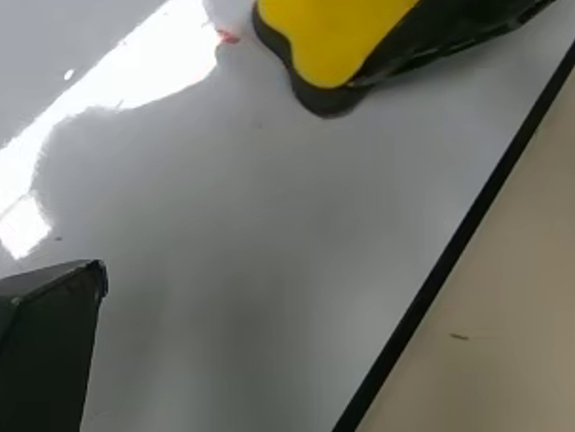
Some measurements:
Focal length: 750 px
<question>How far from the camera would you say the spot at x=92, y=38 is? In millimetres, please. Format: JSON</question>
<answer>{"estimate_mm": 158}</answer>
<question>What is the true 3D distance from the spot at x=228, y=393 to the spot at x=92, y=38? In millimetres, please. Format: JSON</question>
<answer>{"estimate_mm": 79}</answer>
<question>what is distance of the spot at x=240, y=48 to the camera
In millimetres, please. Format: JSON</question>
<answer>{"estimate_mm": 175}</answer>
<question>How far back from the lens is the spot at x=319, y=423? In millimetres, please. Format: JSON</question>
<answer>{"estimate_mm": 155}</answer>
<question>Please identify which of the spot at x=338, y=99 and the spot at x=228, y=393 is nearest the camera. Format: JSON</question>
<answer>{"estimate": "spot at x=228, y=393"}</answer>
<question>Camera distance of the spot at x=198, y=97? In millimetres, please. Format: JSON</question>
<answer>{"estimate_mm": 166}</answer>
